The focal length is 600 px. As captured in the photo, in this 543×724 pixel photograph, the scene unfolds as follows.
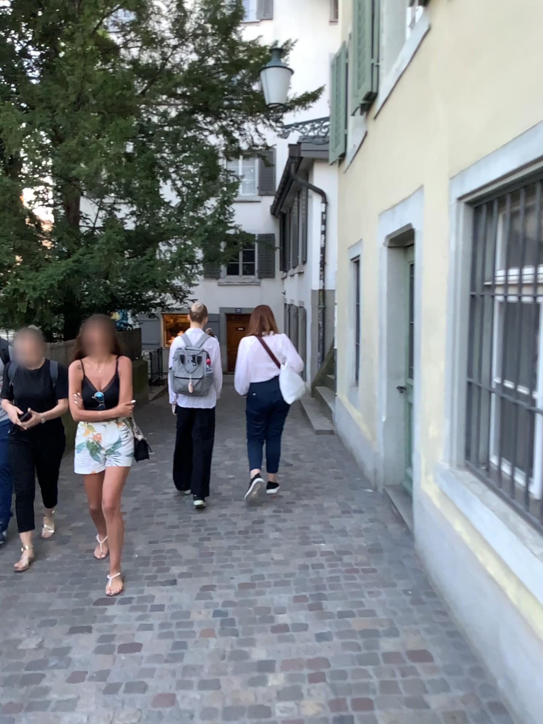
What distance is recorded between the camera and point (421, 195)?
3.53 m

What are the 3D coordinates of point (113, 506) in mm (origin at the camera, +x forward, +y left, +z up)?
(3551, 932, -902)

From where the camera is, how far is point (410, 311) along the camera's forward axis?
15.5 ft

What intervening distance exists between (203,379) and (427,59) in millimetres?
2812

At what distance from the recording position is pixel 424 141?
3.48m

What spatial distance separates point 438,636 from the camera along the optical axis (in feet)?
9.14

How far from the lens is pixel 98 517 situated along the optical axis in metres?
3.55

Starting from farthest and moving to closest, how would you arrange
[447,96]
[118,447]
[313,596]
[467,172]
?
[118,447] → [313,596] → [447,96] → [467,172]

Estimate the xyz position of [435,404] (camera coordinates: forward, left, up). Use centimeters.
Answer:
(317, -87, -27)

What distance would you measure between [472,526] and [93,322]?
7.86ft

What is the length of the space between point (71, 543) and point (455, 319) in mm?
3022

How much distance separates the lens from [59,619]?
312cm

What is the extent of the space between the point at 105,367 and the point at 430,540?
2.14 m

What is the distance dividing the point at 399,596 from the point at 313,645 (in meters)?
0.67

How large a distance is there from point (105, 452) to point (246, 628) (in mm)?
1297

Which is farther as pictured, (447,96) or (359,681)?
(447,96)

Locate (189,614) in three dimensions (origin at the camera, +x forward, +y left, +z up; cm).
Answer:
(312, 42, -135)

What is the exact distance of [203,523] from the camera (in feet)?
14.8

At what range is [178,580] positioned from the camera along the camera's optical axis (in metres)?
3.54

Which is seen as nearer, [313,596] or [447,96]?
[447,96]

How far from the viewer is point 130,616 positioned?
3113 millimetres

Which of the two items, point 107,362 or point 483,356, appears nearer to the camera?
point 483,356

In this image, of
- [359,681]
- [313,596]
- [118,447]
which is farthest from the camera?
[118,447]
